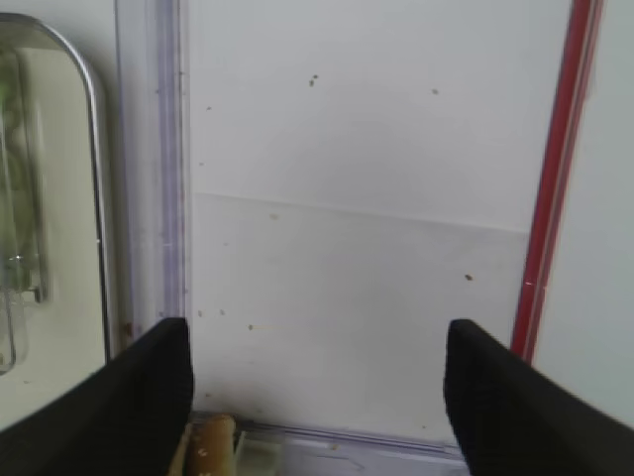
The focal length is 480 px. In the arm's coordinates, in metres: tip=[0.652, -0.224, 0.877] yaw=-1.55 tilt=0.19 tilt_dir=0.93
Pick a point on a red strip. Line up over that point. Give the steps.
Red strip: at (549, 197)
Spot straight below the gripper: (352, 238)
Error right in the picture ≈ 0.081 m
Error up in the picture ≈ 0.021 m
Picture right, in the arm's axes = (cos(yaw), sin(yaw)) = (cos(-1.55), sin(-1.55)) = (0.021, -1.000)
Picture up, in the arm's axes = (-sin(yaw), cos(yaw)) = (1.000, 0.021)
Move = error right * picture right + error up * picture up = 0.081 * (0.021, -1.000) + 0.021 * (1.000, 0.021) = (0.023, -0.081) m
Target = tip + move = (0.652, -0.224) + (0.023, -0.081) = (0.675, -0.305) m
Length of the move = sqrt(0.023^2 + (-0.081)^2) = 0.084 m
Already lined up (within 0.02 m)? 0.084 >= 0.02, so no
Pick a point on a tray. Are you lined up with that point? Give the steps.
Tray: at (95, 150)
Spot straight below the gripper: (352, 238)
Error right in the picture ≈ -0.113 m
Error up in the picture ≈ 0.038 m
Picture right, in the arm's axes = (cos(yaw), sin(yaw)) = (cos(-1.55), sin(-1.55)) = (0.021, -1.000)
Picture up, in the arm's axes = (-sin(yaw), cos(yaw)) = (1.000, 0.021)
Move = error right * picture right + error up * picture up = -0.113 * (0.021, -1.000) + 0.038 * (1.000, 0.021) = (0.036, 0.114) m
Target = tip + move = (0.652, -0.224) + (0.036, 0.114) = (0.688, -0.110) m
Length of the move = sqrt(0.036^2 + 0.114^2) = 0.120 m
Lined up (within 0.02 m)? 0.120 >= 0.02, so no
